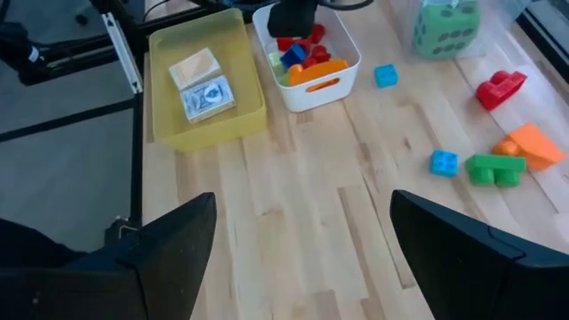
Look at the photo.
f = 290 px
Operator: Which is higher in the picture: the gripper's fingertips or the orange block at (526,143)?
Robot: the orange block at (526,143)
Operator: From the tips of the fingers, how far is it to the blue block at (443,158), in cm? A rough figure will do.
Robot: 38 cm
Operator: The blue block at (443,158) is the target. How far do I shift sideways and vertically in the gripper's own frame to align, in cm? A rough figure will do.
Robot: right by 22 cm, then down by 9 cm
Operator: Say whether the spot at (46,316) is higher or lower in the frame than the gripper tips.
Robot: lower
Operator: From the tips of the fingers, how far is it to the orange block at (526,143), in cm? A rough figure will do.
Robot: 44 cm
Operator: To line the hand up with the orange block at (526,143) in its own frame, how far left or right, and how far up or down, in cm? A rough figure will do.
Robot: right by 33 cm, then down by 7 cm
